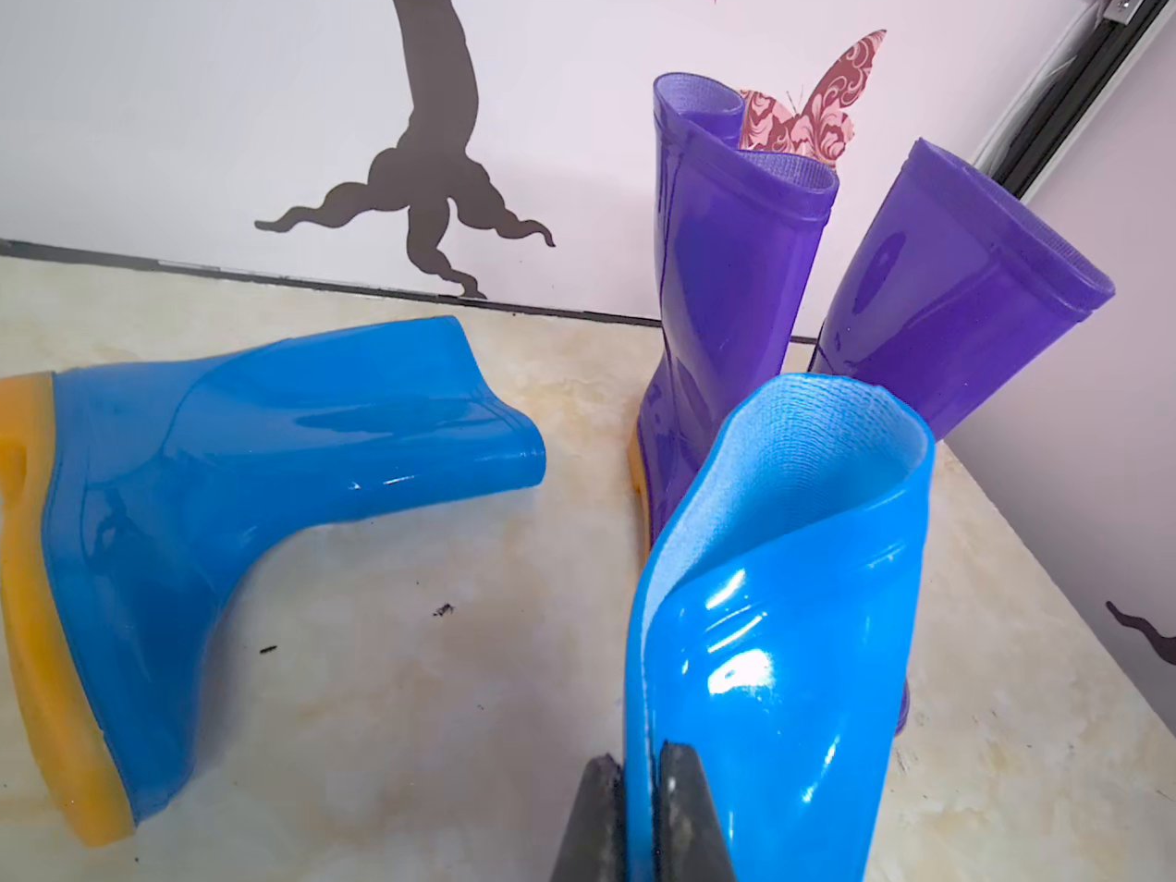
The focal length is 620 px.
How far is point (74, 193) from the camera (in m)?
0.465
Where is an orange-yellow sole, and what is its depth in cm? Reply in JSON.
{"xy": [69, 751], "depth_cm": 21.2}
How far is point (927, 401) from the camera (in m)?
0.363
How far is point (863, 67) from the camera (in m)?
0.610
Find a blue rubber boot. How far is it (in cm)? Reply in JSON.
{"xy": [162, 470], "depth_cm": 31.5}
